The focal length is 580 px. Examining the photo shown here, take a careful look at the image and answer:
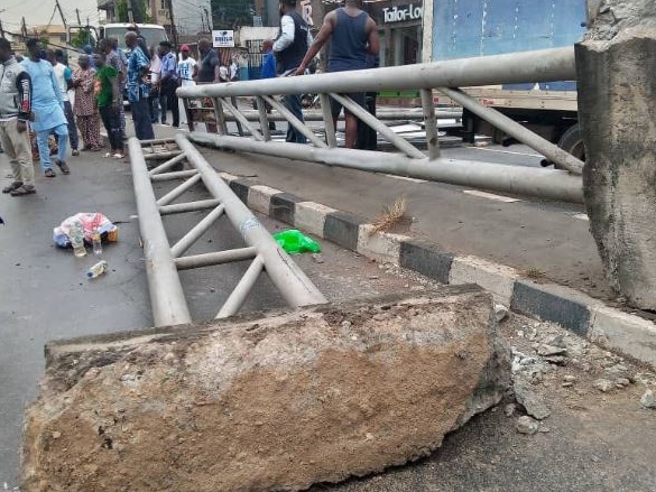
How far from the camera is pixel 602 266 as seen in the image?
9.54ft

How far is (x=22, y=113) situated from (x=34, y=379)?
5413 mm

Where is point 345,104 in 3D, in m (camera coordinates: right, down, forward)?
(0.14, -1.11, 4.54)

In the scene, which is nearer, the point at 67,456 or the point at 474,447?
the point at 67,456

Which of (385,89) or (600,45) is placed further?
(385,89)

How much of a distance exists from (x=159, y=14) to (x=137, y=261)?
228 feet

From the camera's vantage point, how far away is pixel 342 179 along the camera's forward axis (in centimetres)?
581

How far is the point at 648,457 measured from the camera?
1949 millimetres

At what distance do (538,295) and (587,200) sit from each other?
55cm

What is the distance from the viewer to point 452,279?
3.47 m

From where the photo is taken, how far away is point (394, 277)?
3829mm

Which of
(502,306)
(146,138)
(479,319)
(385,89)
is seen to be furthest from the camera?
(146,138)

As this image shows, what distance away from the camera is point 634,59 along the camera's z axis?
7.39ft

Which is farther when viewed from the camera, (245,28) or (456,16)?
(245,28)

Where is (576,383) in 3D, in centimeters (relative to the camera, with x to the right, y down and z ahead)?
(102, 56, 239)

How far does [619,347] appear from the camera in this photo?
99.0 inches

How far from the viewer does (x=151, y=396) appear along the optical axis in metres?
1.63

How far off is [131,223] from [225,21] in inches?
1952

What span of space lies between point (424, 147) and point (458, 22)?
6.68 feet

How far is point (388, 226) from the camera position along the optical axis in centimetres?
424

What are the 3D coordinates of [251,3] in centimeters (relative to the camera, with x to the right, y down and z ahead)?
(-741, -2356, 5614)

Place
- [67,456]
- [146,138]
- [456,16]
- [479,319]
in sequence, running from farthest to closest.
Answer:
[146,138] → [456,16] → [479,319] → [67,456]

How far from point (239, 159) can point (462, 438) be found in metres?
6.15
